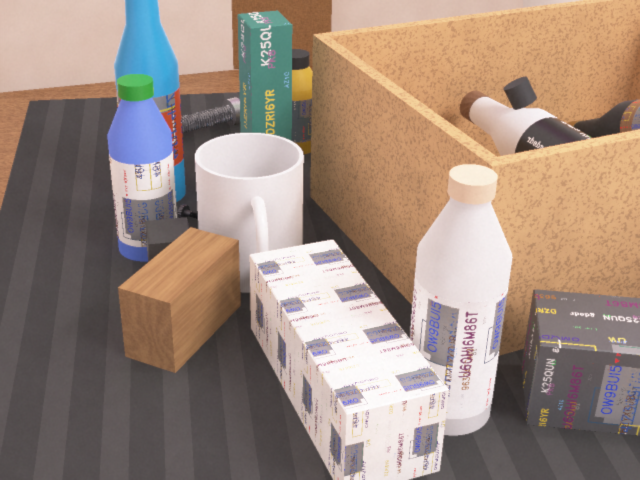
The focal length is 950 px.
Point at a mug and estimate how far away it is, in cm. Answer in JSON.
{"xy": [251, 197], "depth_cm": 76.9}
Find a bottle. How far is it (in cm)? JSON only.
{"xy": [140, 165], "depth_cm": 80.7}
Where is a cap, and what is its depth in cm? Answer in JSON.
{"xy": [520, 93], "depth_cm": 86.4}
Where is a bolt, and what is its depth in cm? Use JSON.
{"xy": [213, 116], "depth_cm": 109.3}
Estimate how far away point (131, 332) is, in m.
0.719
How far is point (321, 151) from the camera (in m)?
0.919
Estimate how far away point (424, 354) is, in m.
0.643
